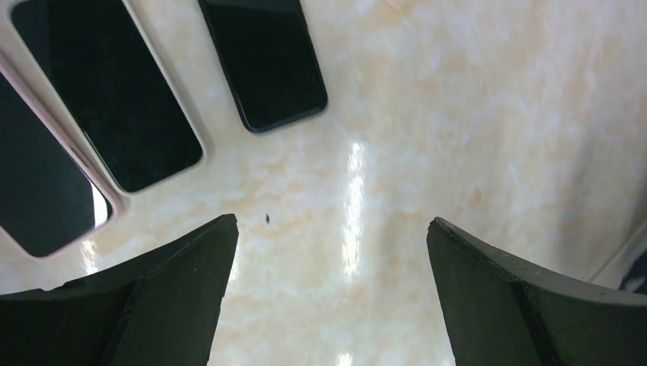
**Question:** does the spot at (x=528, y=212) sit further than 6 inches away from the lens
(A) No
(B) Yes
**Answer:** B

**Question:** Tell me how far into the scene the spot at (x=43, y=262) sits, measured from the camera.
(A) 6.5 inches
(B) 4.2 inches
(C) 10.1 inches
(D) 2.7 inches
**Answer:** C

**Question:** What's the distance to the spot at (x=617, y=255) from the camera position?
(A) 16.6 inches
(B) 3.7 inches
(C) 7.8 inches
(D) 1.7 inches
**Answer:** A

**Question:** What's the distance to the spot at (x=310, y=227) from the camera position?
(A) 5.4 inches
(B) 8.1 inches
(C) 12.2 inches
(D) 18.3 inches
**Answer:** C

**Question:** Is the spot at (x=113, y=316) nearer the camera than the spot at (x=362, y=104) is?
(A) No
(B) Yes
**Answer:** B

